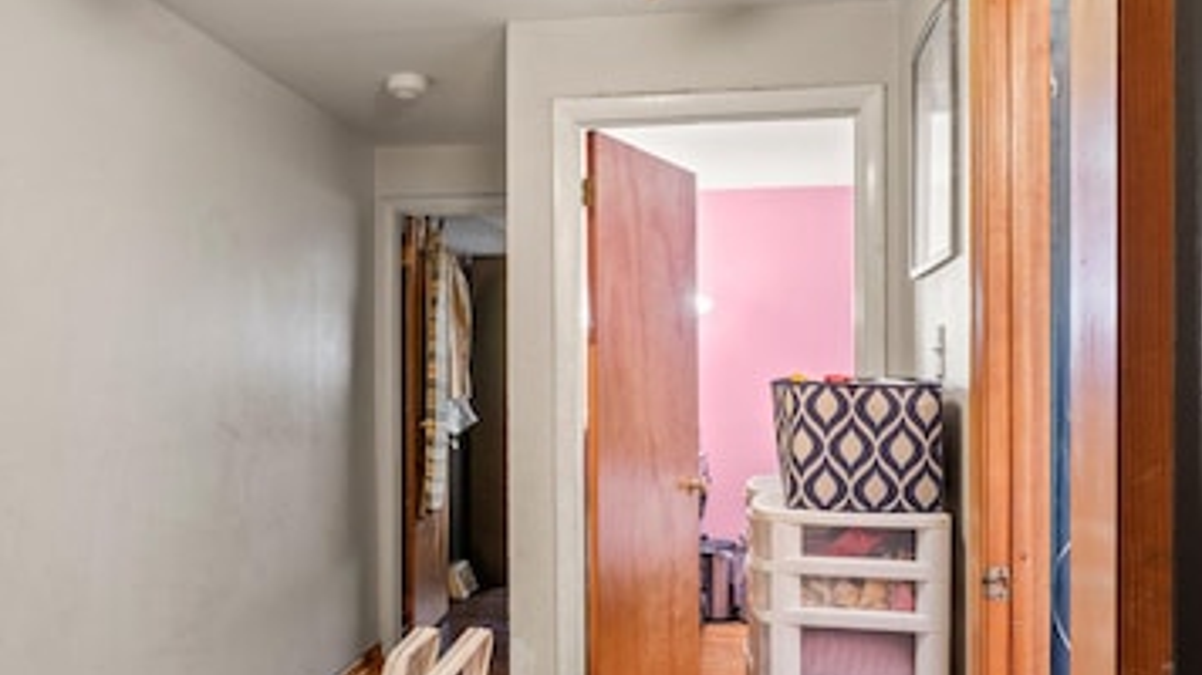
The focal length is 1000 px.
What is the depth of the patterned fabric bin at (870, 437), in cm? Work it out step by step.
Opposite edges: (775, 445), (945, 445)
Real span ≈ 33.6 cm
Span in the image = 945 − 775 = 170 px
Distance = focal length × real span ÷ span in the image = 1000 × 33.6 ÷ 170 = 197.6 cm
